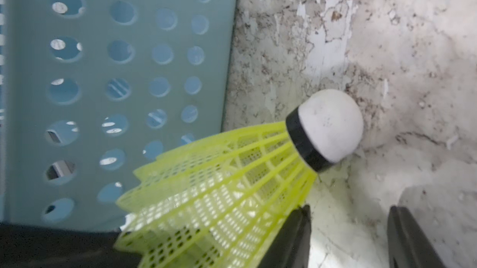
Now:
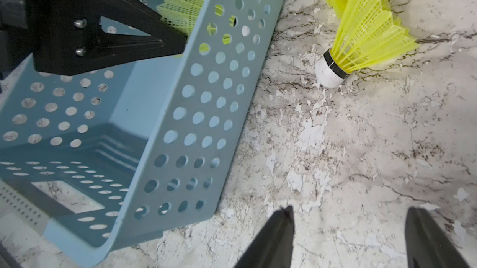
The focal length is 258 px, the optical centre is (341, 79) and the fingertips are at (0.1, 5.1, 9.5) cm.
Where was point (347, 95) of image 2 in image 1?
out of view
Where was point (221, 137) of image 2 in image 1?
[190, 75]
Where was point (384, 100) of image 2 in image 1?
out of view
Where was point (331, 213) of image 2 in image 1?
[366, 195]
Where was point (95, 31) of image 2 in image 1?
out of view
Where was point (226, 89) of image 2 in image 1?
out of view
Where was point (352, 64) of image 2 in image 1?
out of view
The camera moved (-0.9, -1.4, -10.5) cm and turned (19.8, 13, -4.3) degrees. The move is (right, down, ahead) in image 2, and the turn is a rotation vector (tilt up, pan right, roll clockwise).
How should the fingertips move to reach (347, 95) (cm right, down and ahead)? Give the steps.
Same point in image 1: out of view, so can't triangulate
Depth by eye ≈ 21.4 cm
Right of the camera = (x − centre x) × depth ÷ focal length = (347 − 341) × 21.4 ÷ 258 = 0.5 cm
Down from the camera = (y − centre y) × depth ÷ focal length = (95 − 79) × 21.4 ÷ 258 = 1.3 cm
From the fingertips = (right, down, depth) − fingertips = (0.5, 1.3, 21.4) − (0.1, 5.1, 9.5) = (0.4, -3.8, 11.9) cm
Between the fingers? no
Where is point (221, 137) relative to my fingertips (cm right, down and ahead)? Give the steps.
Same point in image 1: (190, 75)
Lens distortion: small
Corrected for the turn = (190, 75) rotated by (-19.8, -13, 4.3) degrees = (82, 159)
Disparity in x = 82 − 221 = -139 px
Pixels from centre = 82 − 341 = -259 px
Depth = (focal length × move right − pixels from centre × move ahead) ÷ disparity = (258 × (-0.9) − (-259) × (-10.5)) ÷ (-139) = (-232.2 − 2719.5) ÷ (-139) = -2951.7 ÷ (-139) = 21.2 cm
Right of the camera ≈ -9.9 cm
Down from the camera ≈ 4.5 cm
From the fingertips = (right, down, depth) − fingertips = (-9.9, 4.5, 21.2) − (0.1, 5.1, 9.5) = (-10.0, -0.6, 11.7) cm
Between the fingers? no
